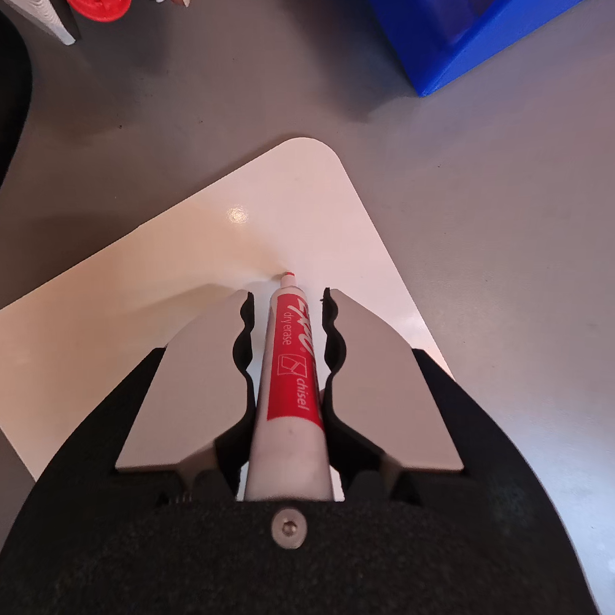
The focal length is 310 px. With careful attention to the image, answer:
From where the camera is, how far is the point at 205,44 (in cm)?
15.6

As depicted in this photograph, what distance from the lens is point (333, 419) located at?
0.07 meters

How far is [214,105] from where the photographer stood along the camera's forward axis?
158 mm

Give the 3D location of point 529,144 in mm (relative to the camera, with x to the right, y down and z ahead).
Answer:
(115, -84, 169)

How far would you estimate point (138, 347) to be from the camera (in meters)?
0.16

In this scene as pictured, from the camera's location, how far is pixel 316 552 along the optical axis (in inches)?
1.82

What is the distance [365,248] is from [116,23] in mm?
170

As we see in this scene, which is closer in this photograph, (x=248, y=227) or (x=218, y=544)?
(x=218, y=544)

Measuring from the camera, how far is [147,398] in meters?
0.07

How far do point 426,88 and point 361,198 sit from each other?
0.169 ft

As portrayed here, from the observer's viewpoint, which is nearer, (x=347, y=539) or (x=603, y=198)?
(x=347, y=539)

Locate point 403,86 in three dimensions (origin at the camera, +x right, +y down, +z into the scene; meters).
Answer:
(0.048, -0.113, 0.163)

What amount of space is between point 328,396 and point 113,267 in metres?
0.14

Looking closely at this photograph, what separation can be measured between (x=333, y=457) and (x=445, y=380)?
0.04m

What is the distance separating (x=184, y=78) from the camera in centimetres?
15.6

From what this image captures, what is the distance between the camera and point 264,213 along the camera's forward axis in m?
0.16

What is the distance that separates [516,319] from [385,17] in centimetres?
15.9

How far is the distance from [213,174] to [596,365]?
0.23 meters

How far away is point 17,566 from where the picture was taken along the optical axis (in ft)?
0.15

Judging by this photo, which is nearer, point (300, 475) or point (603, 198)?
point (300, 475)

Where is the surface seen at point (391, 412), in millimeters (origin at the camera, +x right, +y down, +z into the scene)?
(20, 25, 74)
